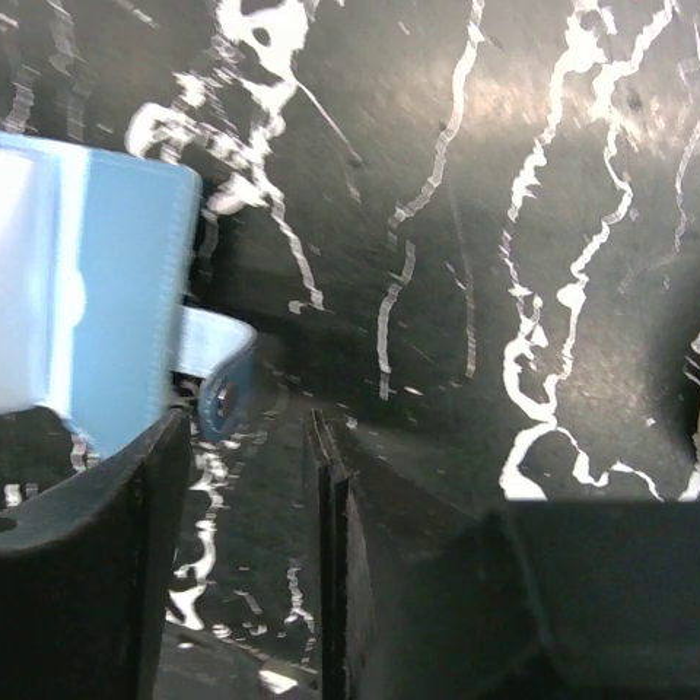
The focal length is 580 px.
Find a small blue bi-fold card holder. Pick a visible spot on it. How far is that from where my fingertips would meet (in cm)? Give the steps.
Where the fingertips would meet: pixel (245, 420), depth ≈ 14.9 cm
Small blue bi-fold card holder: pixel (5, 270), depth ≈ 19.5 cm
Ahead = object depth − fingertip depth = 19.5 − 14.9 = 4.6 cm
Right of the fingertips ≈ -8.5 cm
Down from the fingertips ≈ -4.6 cm
Total distance = √(ahead² + right² + down²) = √(4.6² + (-8.5)² + (-4.6)²) = 10.7 cm
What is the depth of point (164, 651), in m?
0.27
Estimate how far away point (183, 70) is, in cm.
19.1
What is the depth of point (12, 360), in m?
0.21
